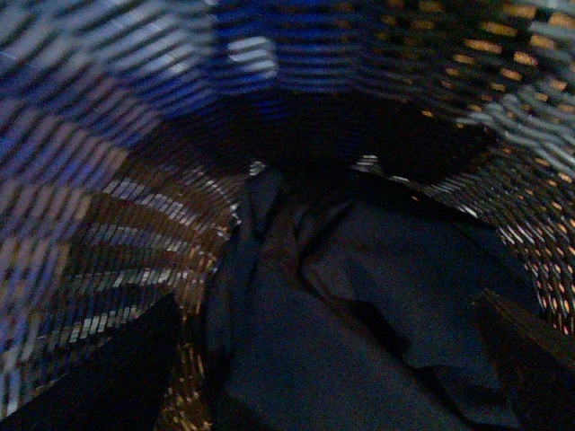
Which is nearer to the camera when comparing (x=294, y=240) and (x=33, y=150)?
(x=33, y=150)

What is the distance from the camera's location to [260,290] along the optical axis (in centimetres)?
25.8

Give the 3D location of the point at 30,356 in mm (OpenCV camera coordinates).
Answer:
(-140, 75, 192)

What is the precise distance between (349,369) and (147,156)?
6.88 inches

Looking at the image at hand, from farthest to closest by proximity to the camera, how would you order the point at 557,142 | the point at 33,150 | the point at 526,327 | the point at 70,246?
the point at 70,246 → the point at 557,142 → the point at 33,150 → the point at 526,327

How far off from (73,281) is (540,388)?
0.745 ft

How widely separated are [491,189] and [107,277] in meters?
0.271

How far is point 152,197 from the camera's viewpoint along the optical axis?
0.252 metres

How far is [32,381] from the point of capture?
198 millimetres

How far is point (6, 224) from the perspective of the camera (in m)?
0.155

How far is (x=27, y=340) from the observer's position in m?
0.189

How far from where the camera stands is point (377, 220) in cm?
25.6

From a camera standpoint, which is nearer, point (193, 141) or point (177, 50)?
point (177, 50)

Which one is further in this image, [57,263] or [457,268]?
[457,268]

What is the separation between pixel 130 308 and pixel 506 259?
0.943ft

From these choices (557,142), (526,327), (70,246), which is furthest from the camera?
(70,246)

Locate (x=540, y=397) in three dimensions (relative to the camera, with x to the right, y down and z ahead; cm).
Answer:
(5.5, 3.9, 7.7)

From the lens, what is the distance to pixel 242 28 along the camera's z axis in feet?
0.460

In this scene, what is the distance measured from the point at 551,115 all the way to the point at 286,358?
195 millimetres

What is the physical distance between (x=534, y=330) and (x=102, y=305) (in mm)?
250

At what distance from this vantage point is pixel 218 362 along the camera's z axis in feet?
1.004

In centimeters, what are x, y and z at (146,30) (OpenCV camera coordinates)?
(-5.4, -7.2, 13.4)

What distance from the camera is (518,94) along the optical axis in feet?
0.511
